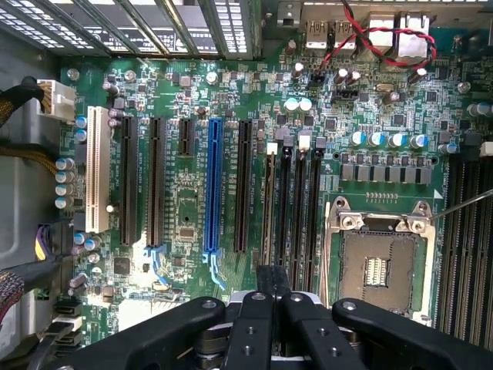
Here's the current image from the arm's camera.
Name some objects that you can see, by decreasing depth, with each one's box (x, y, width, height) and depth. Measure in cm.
1. green motherboard: [61, 29, 431, 316]; 20.8 cm
2. white power connector: [37, 79, 39, 44]; 19.9 cm

